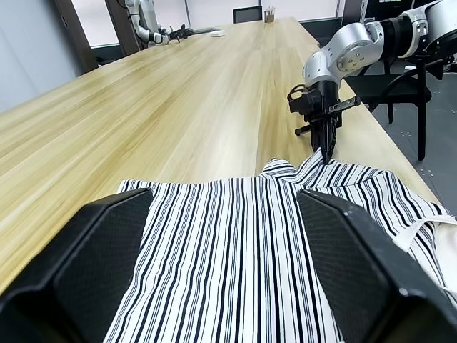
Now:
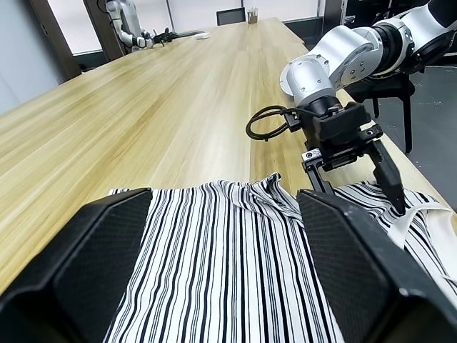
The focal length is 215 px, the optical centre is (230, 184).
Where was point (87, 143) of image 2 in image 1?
[102, 135]
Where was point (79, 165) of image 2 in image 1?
[93, 156]
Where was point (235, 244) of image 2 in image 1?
[236, 237]
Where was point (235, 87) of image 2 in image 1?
[247, 87]
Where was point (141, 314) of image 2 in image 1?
[145, 297]
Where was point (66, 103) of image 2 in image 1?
[82, 96]
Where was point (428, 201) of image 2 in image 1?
moved
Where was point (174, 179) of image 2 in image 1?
[182, 174]
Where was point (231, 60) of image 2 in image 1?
[245, 59]
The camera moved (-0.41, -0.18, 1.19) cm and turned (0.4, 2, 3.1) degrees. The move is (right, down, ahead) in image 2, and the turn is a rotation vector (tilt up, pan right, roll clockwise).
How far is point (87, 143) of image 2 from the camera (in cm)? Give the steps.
Match in image 1: (102, 135)
Lens distortion: small
Without the rotation = (102, 135) rotated by (-0.4, -2, -3.1) degrees = (89, 143)
Parallax in x = 89 − 87 = 2 px, too small to triangulate
Depth by eye ≈ 48.1 cm
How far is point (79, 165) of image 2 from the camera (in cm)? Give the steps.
Match in image 1: (93, 156)
Lens distortion: small
Without the rotation = (93, 156) rotated by (-0.4, -2, -3.1) degrees = (81, 165)
Parallax in x = 81 − 79 = 2 px, too small to triangulate
Depth by eye ≈ 41.4 cm
